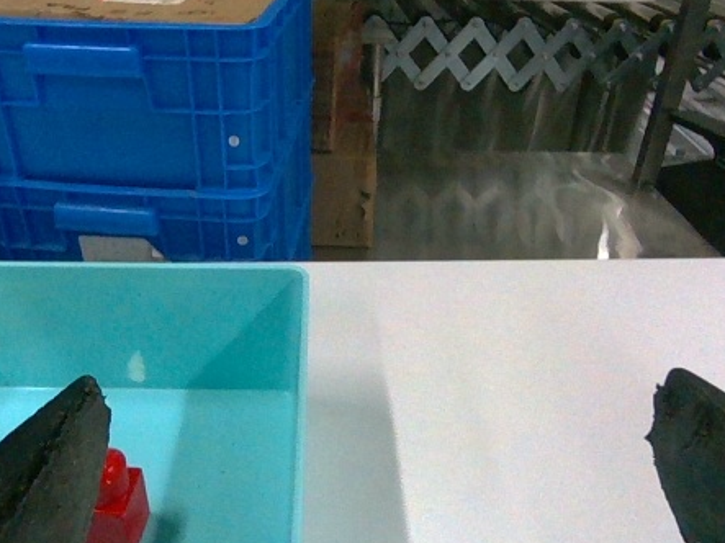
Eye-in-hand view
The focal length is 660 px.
how much the gripper must go left-right, up-down and front-back for touching the red block?
A: 10.9 centimeters to the right, 21.1 centimeters up and 13.8 centimeters forward
B: 10.9 centimeters to the left, 21.1 centimeters up and 13.8 centimeters forward
C: 10.9 centimeters to the left, 21.1 centimeters down and 13.8 centimeters forward
D: 10.9 centimeters to the right, 21.1 centimeters down and 13.8 centimeters forward
Answer: C
